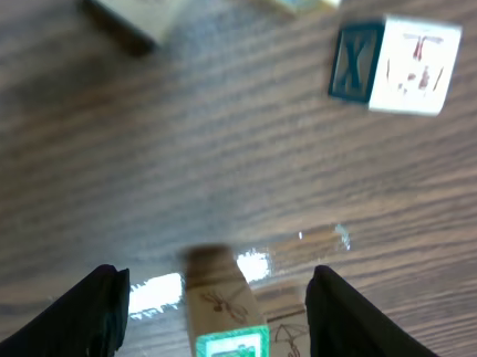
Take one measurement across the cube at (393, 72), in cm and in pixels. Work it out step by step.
True size ≈ 3.3 cm
Edge pixels: (387, 111), (402, 17)
Apparent size = √((402 − 387)² + (111 − 17)²) = 95 px
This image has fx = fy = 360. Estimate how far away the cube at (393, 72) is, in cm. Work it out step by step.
Depth = focal length × true size / apparent size = 360 × 3.3 / 95 = 12.5 cm
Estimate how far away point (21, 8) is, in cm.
12.5
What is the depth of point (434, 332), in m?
0.20
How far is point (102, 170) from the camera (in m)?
0.15
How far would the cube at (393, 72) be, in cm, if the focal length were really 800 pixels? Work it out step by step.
Depth = focal length × true size / apparent size = 800 × 3.3 / 95 = 27.8 cm
